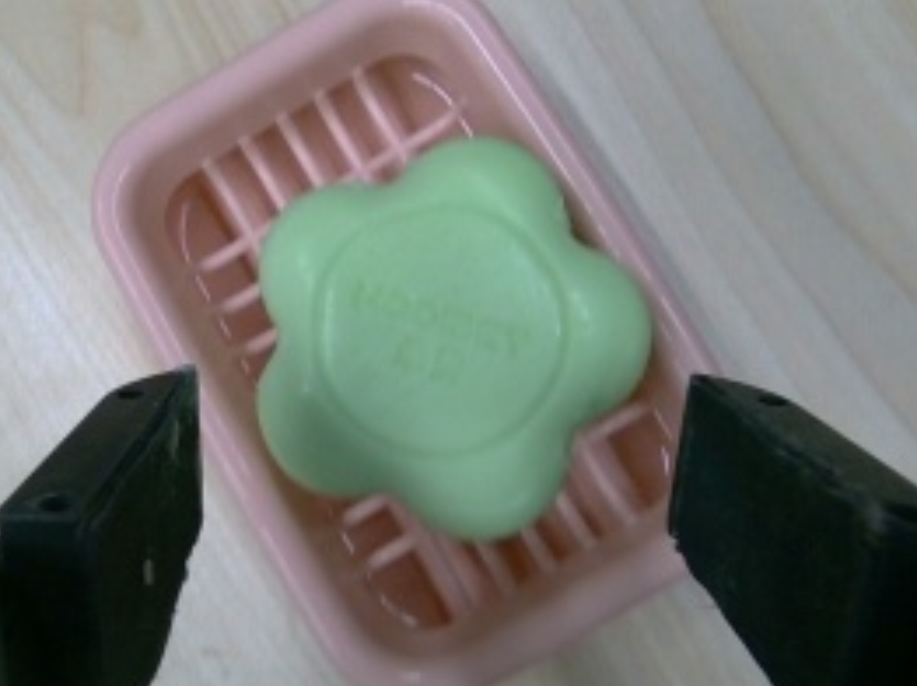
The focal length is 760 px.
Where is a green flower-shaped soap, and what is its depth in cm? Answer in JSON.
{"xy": [446, 334], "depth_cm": 11.5}
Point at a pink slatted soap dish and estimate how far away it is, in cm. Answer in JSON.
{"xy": [162, 138], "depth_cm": 14.2}
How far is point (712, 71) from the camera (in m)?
0.16
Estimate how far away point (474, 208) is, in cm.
11.6
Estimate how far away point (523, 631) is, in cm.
13.2
